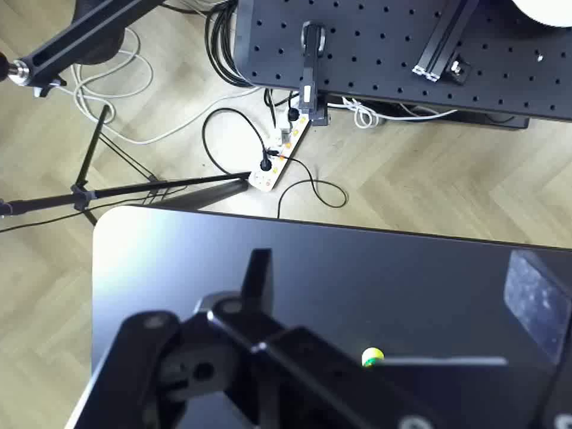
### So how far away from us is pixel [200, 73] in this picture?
1452 millimetres or so.

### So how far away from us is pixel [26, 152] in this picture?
1612 millimetres or so.

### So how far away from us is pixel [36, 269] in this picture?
1641 millimetres or so.

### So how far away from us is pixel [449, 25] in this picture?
513 millimetres or so.

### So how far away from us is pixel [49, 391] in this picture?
1704 millimetres or so.

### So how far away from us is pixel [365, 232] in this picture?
584 millimetres or so.

